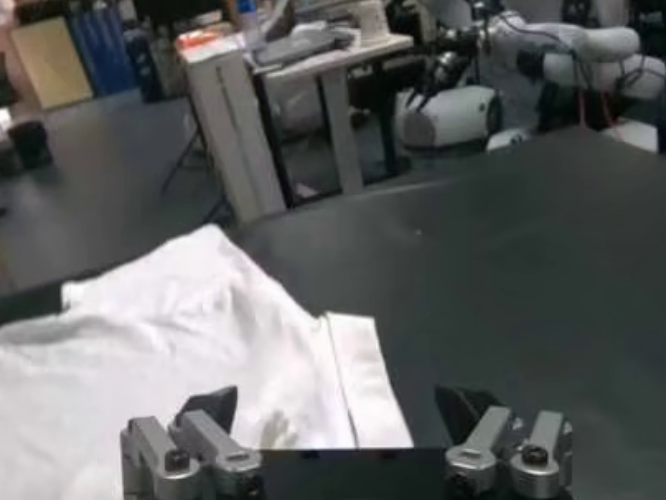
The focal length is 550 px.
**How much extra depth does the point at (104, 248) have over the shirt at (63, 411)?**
Seen from the camera, the point at (104, 248) lies further off than the shirt at (63, 411) by about 2.36m.

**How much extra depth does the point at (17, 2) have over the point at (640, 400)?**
Seen from the camera, the point at (17, 2) lies further off than the point at (640, 400) by about 5.75m.

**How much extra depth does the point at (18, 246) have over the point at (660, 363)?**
Seen from the camera, the point at (18, 246) lies further off than the point at (660, 363) by about 2.71m.

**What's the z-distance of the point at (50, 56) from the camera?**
The camera sees the point at (50, 56) at a depth of 6.43m.

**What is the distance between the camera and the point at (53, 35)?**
In this image, the depth of the point at (53, 35) is roughly 6.32m.

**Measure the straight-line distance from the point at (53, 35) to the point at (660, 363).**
Between the point at (53, 35) and the point at (660, 363), the distance is 7.43m.

